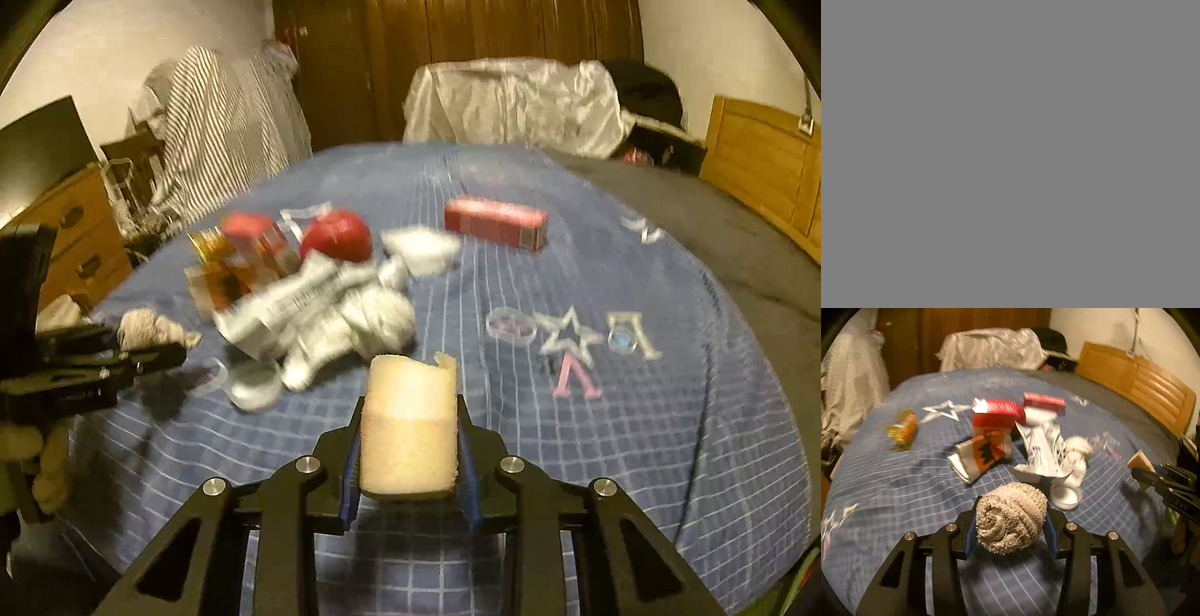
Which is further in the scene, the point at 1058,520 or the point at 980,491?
the point at 980,491

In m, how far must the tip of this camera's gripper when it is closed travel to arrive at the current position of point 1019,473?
0.035

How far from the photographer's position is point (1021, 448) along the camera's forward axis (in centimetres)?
23.9

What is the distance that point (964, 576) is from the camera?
0.091 metres

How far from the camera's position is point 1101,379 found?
1127 mm

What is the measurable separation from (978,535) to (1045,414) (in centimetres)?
28.9

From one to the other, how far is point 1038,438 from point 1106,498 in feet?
0.425

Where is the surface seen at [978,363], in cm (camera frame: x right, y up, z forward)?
(-33.6, 101.1, 116.0)

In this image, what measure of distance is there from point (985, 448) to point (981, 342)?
1.498 m

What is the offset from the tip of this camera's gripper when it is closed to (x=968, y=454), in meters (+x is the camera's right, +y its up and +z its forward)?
(-0.046, 0.046, 0.020)

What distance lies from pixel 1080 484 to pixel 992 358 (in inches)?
59.40

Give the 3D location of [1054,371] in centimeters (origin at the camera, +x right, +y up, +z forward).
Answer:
(46.5, 101.6, 127.7)

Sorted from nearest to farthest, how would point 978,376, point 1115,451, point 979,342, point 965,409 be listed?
point 1115,451, point 965,409, point 978,376, point 979,342

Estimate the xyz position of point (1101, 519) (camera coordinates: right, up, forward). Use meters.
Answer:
(0.108, -0.065, 0.143)

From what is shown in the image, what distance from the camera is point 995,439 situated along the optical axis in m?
0.175

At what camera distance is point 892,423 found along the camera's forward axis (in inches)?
10.93

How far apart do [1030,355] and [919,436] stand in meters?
1.571

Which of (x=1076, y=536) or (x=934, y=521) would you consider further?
(x=934, y=521)

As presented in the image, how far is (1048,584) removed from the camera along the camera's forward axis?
9.1cm

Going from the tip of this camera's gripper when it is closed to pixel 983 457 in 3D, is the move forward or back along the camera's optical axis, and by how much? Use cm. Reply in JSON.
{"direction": "forward", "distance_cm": 4.1}

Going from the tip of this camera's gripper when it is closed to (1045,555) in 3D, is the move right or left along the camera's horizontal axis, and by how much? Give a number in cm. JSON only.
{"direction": "right", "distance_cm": 3.0}

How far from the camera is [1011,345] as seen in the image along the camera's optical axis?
116.3cm

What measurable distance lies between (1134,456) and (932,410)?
445 mm

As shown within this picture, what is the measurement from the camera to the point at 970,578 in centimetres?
9.2

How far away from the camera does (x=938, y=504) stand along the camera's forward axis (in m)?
0.142

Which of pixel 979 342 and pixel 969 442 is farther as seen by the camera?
pixel 979 342

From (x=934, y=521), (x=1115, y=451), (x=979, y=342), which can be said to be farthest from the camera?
(x=979, y=342)
